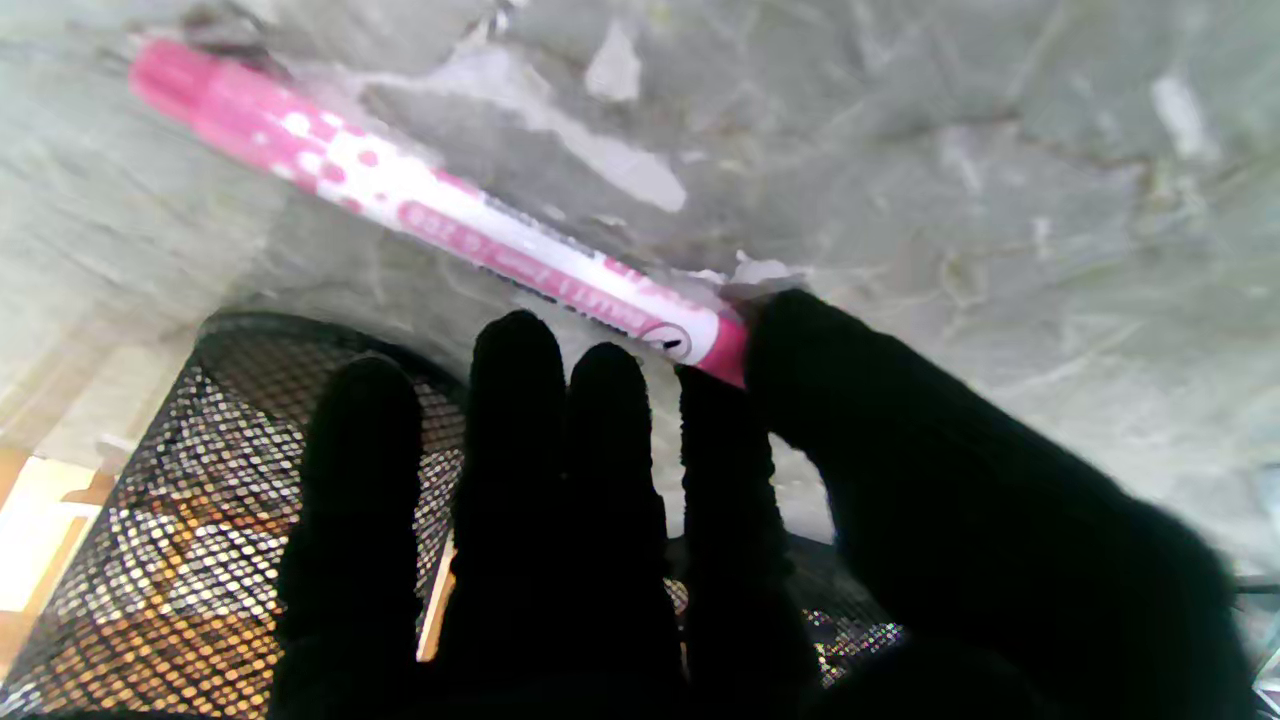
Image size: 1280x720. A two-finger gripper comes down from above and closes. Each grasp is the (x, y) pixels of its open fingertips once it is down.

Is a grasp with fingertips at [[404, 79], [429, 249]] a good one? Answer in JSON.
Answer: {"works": true}

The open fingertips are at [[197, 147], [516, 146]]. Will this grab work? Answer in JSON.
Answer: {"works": false, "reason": "slips"}

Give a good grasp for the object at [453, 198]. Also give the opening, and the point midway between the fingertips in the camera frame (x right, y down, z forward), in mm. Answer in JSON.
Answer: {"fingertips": [[408, 242], [418, 85]], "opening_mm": 32, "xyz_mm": [-32, -28, 82]}

